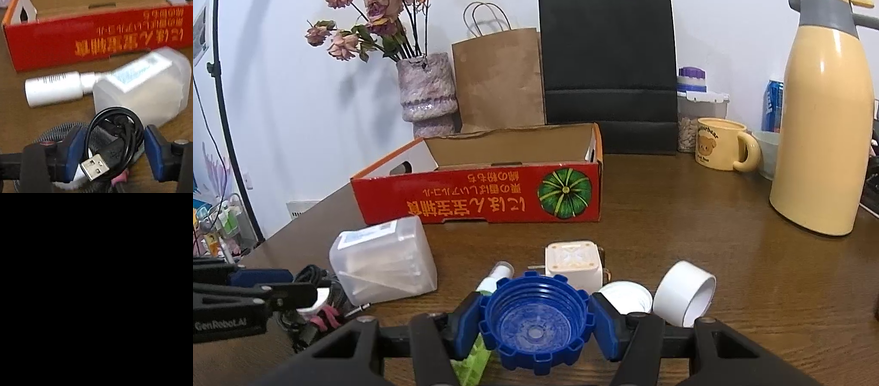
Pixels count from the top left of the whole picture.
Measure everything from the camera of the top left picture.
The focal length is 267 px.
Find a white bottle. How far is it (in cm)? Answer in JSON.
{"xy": [52, 88], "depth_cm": 27.6}
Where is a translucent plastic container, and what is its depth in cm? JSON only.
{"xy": [145, 92], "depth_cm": 21.4}
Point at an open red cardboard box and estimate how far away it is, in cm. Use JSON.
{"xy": [116, 38], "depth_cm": 35.3}
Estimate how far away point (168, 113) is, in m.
0.243
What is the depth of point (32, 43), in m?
0.327
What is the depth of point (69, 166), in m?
0.098
